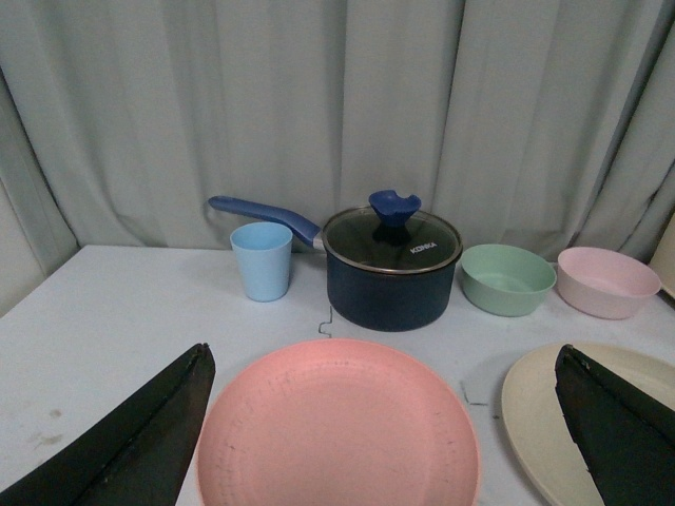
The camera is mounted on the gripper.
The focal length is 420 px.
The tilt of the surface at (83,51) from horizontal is 86 degrees.
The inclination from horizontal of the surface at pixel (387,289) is 84 degrees.
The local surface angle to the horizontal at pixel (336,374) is 22 degrees.
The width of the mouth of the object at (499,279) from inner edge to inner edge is 4.5 in.
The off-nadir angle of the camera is 59 degrees.
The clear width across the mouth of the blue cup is 2.8 in.
